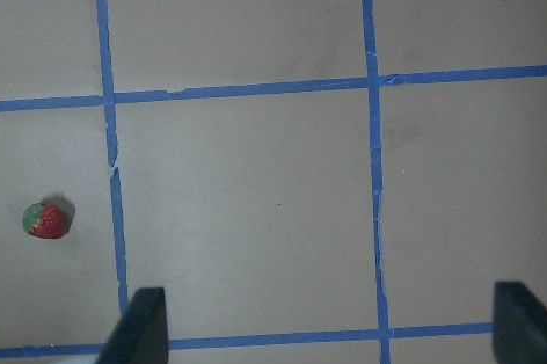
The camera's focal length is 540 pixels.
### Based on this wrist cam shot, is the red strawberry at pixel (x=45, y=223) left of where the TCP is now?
Yes.

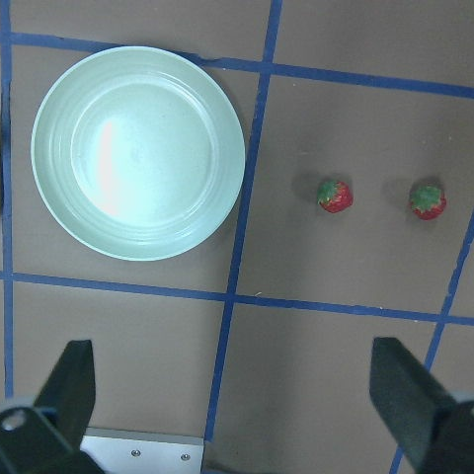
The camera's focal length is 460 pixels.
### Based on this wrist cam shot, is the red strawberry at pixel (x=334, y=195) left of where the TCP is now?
No.

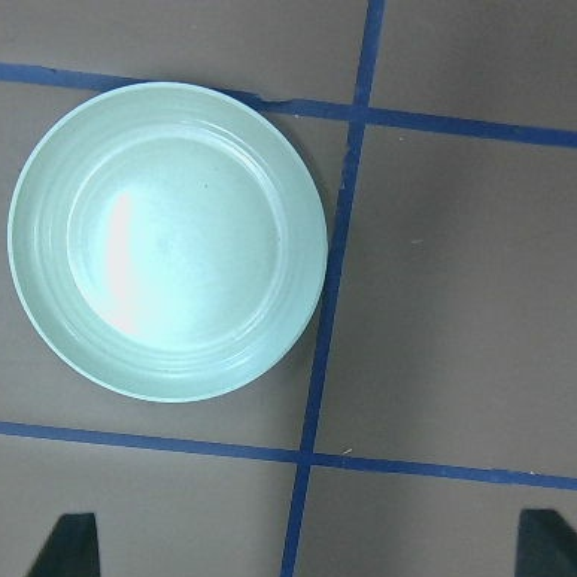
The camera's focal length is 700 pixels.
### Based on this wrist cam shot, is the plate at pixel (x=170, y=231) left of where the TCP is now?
Yes.

